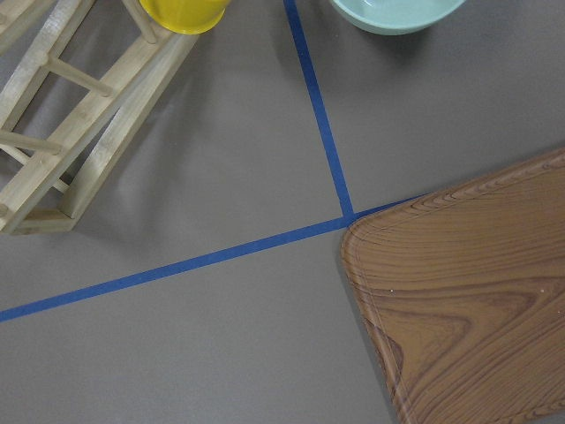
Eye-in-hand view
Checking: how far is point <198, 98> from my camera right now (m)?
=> I'd estimate 0.382 m.
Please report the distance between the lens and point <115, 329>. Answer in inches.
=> About 15.3 in from the camera.
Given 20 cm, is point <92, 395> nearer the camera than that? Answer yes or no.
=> No
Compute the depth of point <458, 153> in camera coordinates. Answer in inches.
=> 14.4 in from the camera.
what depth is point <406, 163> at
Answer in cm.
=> Depth: 36.9 cm.
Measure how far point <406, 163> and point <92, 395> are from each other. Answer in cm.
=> roughly 36.5 cm
